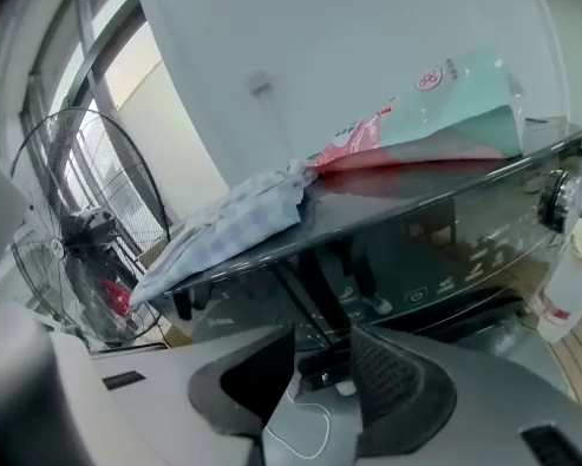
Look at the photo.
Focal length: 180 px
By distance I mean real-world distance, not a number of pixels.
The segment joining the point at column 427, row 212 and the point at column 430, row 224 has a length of 0.009 metres.
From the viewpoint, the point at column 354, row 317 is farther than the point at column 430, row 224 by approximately 0.047 metres.
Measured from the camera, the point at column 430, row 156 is 0.105 metres away.
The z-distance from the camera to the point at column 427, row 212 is 0.085 metres.
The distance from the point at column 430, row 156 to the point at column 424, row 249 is 0.073 metres.
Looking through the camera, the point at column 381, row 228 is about 0.095 metres away.
